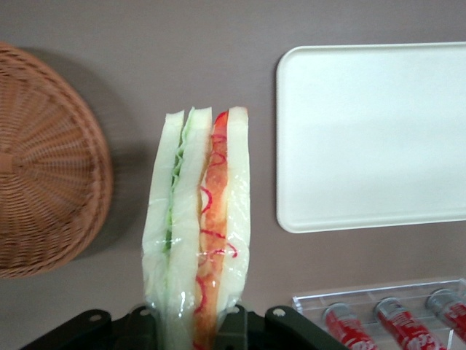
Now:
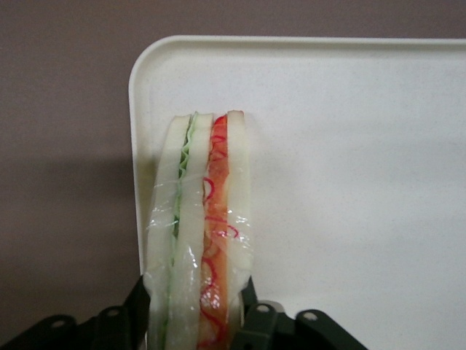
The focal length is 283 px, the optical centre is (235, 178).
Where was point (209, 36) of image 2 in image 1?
[315, 44]
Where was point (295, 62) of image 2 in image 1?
[355, 55]
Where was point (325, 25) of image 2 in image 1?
[370, 35]
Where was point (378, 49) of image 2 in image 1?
[396, 46]
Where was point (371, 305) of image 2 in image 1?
[389, 181]
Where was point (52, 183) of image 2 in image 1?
hidden
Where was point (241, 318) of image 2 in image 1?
on the gripper
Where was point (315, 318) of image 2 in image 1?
on the gripper
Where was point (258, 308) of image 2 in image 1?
on the gripper
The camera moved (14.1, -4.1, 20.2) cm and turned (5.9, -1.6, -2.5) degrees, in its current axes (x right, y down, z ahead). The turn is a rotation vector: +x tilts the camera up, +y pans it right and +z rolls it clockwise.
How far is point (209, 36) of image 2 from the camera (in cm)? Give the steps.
In image 1: (315, 44)
Lens distortion: small
Without the rotation = (315, 44) rotated by (-5.9, 1.6, 2.5) degrees = (325, 81)
Parallax in x = 325 − 209 = 116 px
Pixels from centre = 325 − 235 = 90 px
Depth = (focal length × move right − pixels from centre × move ahead) / parallax = (283 × 14.1 − 90 × 20.2) / 116 = (3990.3 − 1818) / 116 = 2172.3 / 116 = 18.7 cm
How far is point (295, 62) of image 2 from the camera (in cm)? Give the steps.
In image 1: (355, 55)
Lens distortion: small
Without the rotation = (355, 55) rotated by (-5.9, 1.6, 2.5) degrees = (364, 92)
Parallax in x = 364 − 295 = 69 px
Pixels from centre = 364 − 235 = 129 px
Depth = (focal length × move right − pixels from centre × move ahead) / parallax = (283 × 14.1 − 129 × 20.2) / 69 = (3990.3 − 2605.8) / 69 = 1384.5 / 69 = 20.1 cm
